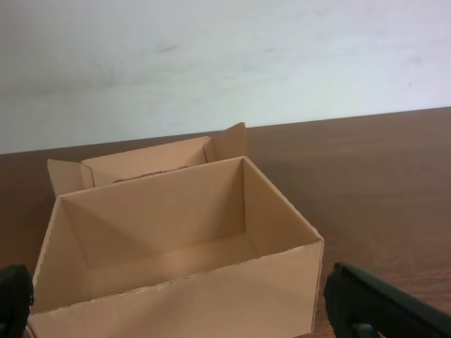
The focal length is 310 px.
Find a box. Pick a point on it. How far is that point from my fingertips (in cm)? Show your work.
Where the fingertips would meet: pixel (181, 277), depth ≈ 9.5 cm
Box: pixel (179, 257), depth ≈ 33.7 cm
Ahead = object depth − fingertip depth = 33.7 − 9.5 = 24.2 cm
Right of the fingertips ≈ -0.4 cm
Down from the fingertips ≈ 6.3 cm
Total distance = √(ahead² + right² + down²) = √(24.2² + (-0.4)² + 6.3²) = 25.0 cm
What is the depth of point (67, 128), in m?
0.638
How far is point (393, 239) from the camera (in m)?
0.320
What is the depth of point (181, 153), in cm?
44.0
